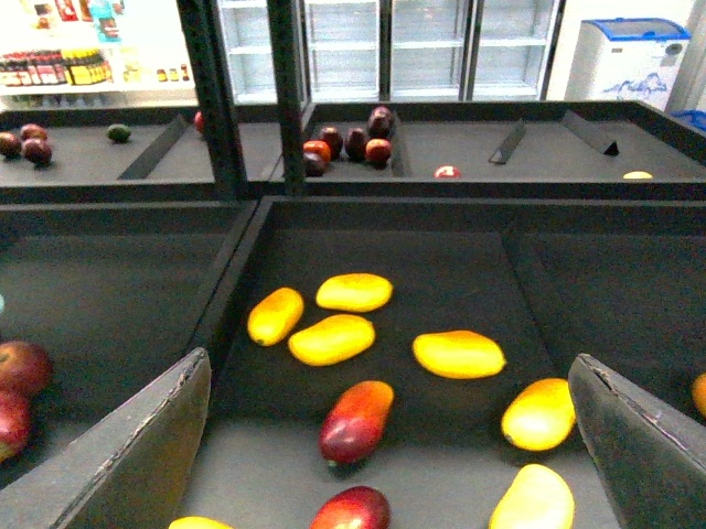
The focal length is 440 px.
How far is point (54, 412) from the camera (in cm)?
55.7
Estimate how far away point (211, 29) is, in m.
0.772
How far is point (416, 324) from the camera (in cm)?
70.7
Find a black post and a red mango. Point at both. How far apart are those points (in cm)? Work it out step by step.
Black post: at (211, 99), depth ≈ 82.4 cm
Red mango: at (355, 421), depth ≈ 50.6 cm
Difference in the image plane ≈ 56.6 cm
Depth difference = 82.4 - 50.6 = 31.8 cm
Total distance = sqrt(difference in the image plane^2 + depth difference^2) = sqrt(56.6^2 + 31.8^2) = 64.9 cm
